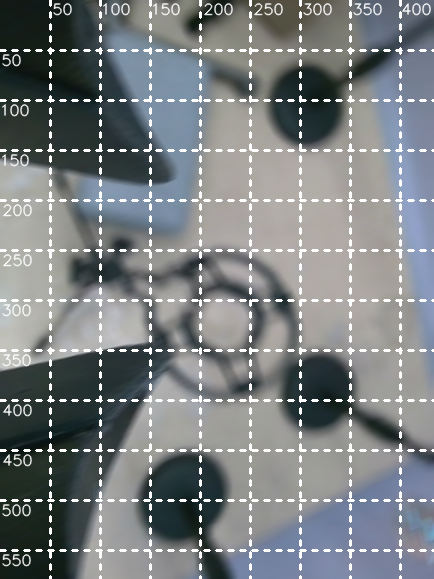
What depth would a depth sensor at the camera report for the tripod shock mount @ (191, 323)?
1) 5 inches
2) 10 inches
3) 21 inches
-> 2) 10 inches
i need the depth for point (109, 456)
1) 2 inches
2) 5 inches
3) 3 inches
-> 3) 3 inches
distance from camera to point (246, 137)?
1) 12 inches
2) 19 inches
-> 2) 19 inches
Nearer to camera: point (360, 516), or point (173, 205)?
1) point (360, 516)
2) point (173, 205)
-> 2) point (173, 205)
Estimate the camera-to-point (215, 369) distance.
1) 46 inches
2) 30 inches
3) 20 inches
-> 3) 20 inches
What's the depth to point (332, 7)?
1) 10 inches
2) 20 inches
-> 2) 20 inches
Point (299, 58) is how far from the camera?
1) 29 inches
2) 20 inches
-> 2) 20 inches
